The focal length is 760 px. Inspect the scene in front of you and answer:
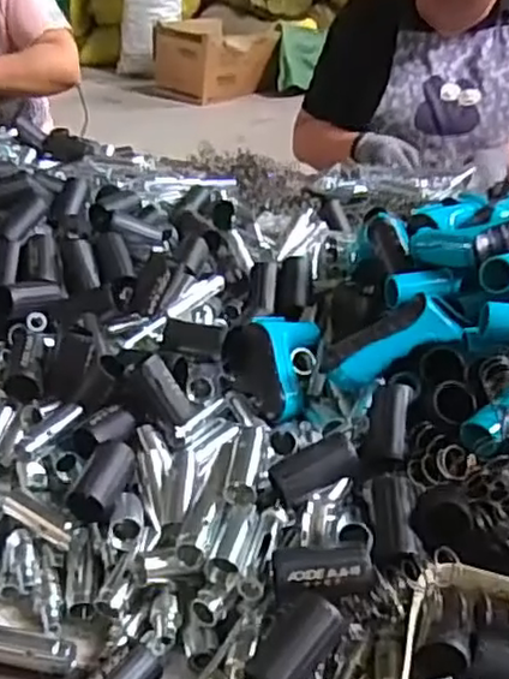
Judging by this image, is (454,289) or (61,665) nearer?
(61,665)

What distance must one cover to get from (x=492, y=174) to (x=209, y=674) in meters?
1.302

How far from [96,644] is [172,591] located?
0.065 metres

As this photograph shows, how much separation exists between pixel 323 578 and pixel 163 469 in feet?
0.565

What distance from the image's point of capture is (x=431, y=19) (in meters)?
1.490

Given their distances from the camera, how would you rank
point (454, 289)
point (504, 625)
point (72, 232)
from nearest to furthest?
point (504, 625)
point (454, 289)
point (72, 232)

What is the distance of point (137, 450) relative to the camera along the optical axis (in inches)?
23.63

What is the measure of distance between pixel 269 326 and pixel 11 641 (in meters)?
0.369

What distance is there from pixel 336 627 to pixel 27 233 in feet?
1.832

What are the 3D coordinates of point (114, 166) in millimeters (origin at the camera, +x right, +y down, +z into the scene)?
(-201, -245, 1105)

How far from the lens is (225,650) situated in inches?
18.27

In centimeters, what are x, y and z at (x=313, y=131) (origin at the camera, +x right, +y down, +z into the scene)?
(12.3, -43.4, 166.6)

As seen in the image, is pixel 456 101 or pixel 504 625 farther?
pixel 456 101

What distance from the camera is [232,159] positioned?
125.6 cm

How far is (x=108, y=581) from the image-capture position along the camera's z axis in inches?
20.23

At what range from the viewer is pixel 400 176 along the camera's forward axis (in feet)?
4.385

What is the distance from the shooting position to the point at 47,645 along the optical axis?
47.7cm

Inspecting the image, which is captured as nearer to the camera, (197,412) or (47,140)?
(197,412)

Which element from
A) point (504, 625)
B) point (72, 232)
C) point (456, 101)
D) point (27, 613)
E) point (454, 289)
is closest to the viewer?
point (504, 625)

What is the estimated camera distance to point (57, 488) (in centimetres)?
60.0

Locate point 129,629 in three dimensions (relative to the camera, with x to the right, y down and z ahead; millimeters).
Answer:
(-85, 197, 497)

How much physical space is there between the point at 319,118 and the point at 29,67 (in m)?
0.636

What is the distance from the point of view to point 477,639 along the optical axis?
0.445 meters
